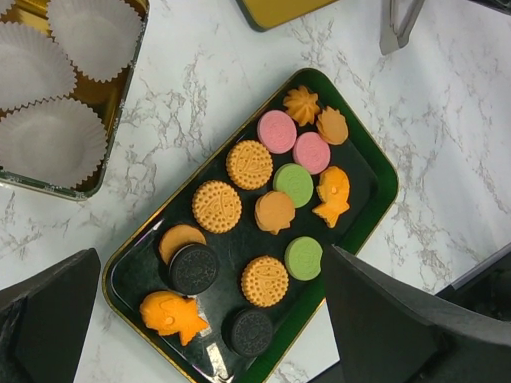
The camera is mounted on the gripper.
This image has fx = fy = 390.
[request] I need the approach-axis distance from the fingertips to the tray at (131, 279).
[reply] About 8.5 cm along the axis.
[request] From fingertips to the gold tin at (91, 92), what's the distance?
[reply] 21.4 cm away.
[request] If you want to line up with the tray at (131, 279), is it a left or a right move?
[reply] left
